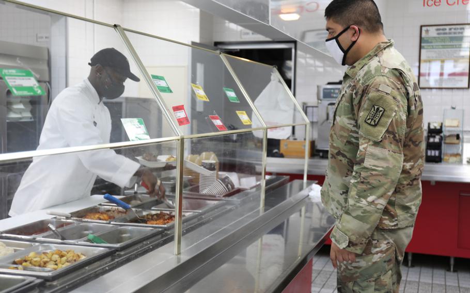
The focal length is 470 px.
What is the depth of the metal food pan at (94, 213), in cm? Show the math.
Edge pixels: (69, 214), (131, 219)
True span ≈ 23.3 cm
Span in the image = √((131 - 69)² + (219 - 214)²) = 62 px
Distance = focal length · true span / span in the image = 470 · 23.3 / 62 = 176.6 cm
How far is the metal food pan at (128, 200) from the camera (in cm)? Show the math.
Edge pixels: (103, 198), (154, 199)
True span ≈ 19.5 cm
Span in the image = √((154 - 103)² + (199 - 198)²) = 51 px
Distance = focal length · true span / span in the image = 470 · 19.5 / 51 = 179.7 cm
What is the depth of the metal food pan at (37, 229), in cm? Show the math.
Edge pixels: (0, 235), (74, 222)
True span ≈ 24.6 cm
Span in the image = √((74 - 0)² + (235 - 222)²) = 75 px
Distance = focal length · true span / span in the image = 470 · 24.6 / 75 = 154.2 cm
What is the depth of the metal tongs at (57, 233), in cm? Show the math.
Edge pixels: (48, 223), (63, 240)
True span ≈ 7.4 cm
Span in the image = √((63 - 48)² + (240 - 223)²) = 23 px
Distance = focal length · true span / span in the image = 470 · 7.4 / 23 = 151.2 cm
